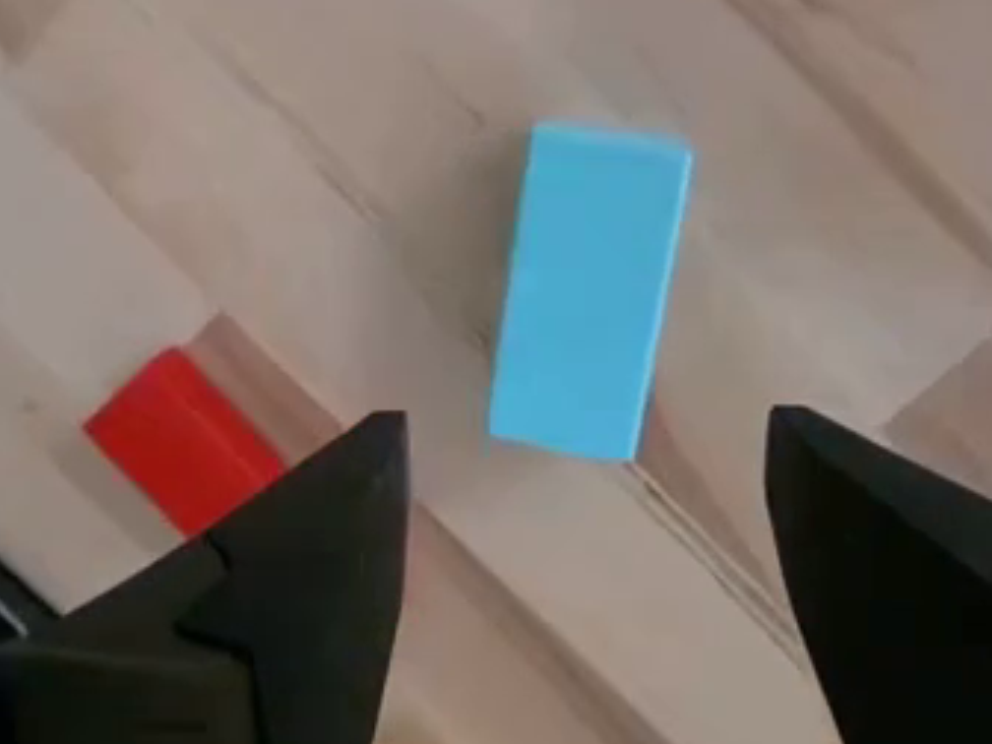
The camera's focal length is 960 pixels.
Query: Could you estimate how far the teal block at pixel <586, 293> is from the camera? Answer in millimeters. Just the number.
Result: 179
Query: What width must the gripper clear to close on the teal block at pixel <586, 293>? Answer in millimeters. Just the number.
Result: 30
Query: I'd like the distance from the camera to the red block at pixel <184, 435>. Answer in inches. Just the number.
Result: 8.4
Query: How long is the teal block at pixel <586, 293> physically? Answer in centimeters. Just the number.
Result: 6.3
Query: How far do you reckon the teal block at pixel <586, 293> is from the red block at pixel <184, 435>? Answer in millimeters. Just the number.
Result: 99
